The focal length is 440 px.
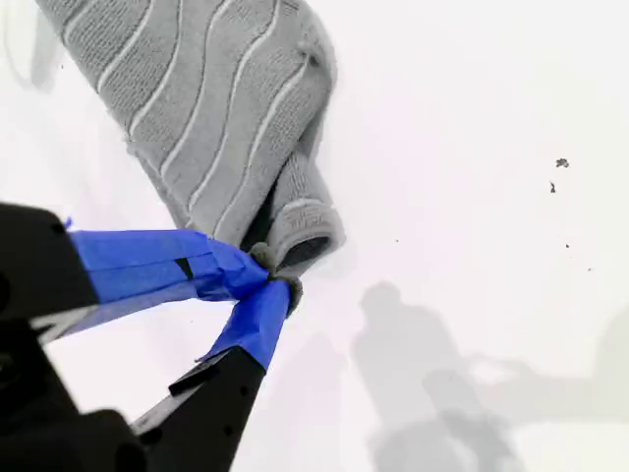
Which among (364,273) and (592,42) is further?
(364,273)

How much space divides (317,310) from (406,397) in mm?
55

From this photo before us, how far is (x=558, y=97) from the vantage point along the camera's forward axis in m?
0.152

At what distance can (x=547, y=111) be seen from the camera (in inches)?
6.07

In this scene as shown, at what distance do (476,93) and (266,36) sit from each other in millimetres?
90

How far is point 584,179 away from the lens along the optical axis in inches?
5.94

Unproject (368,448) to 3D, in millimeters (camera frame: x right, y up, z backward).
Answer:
(23, -97, -202)

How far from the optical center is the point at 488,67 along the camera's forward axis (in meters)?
0.164

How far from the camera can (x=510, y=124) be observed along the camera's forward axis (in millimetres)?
162

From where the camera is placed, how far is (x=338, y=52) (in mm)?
197

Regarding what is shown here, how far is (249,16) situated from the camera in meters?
0.191

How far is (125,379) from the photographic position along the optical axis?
0.297 meters

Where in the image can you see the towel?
[206,108]

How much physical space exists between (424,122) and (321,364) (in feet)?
0.395

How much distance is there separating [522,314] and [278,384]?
12.4cm

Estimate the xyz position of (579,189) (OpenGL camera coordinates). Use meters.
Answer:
(0.089, 0.016, -0.152)
